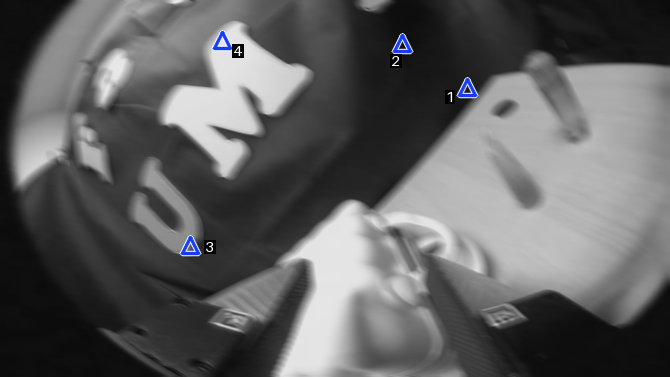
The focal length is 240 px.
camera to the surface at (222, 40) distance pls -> About 400 mm from the camera.
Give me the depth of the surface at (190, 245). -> Around 596 mm.
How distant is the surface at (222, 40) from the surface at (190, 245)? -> About 641 mm apart.
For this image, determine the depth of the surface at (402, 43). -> Looks like 407 mm.
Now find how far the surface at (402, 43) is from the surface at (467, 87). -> They're about 198 mm apart.
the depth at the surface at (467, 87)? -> Maybe 446 mm.
